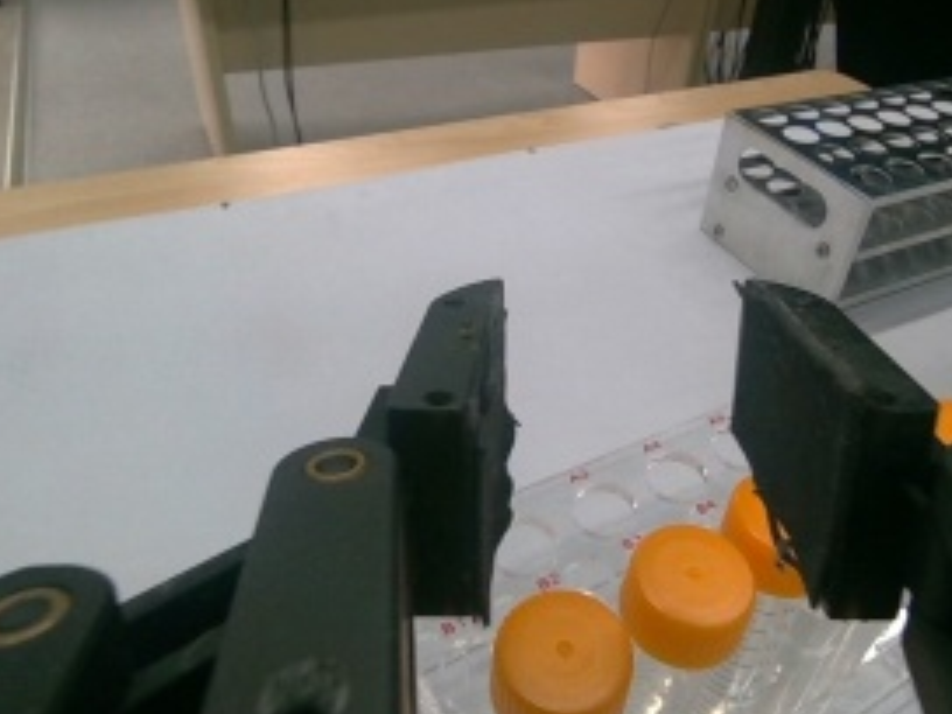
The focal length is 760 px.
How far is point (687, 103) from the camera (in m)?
0.659
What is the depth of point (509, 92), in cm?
243.1
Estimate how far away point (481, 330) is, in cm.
9.6
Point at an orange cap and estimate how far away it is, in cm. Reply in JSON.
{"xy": [565, 649], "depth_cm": 11.1}
